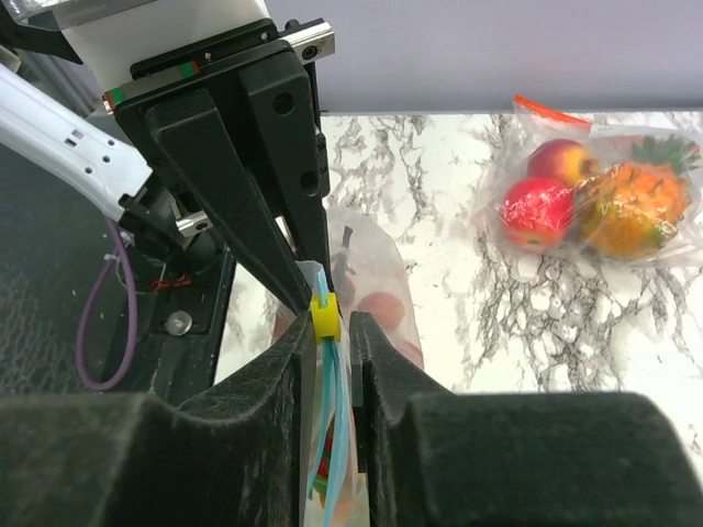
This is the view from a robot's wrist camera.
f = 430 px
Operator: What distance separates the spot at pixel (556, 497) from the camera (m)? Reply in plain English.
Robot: The camera is 0.030 meters from the spot at pixel (556, 497).
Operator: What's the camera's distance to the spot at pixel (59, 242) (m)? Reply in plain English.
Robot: The spot at pixel (59, 242) sits about 0.567 meters away.
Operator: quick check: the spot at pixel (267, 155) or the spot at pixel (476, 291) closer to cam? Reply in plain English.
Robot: The spot at pixel (267, 155), by the look of it.
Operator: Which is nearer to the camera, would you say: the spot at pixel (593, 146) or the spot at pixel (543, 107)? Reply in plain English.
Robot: I'd say the spot at pixel (593, 146).
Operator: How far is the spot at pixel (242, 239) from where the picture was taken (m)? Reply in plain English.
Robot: About 0.164 meters.
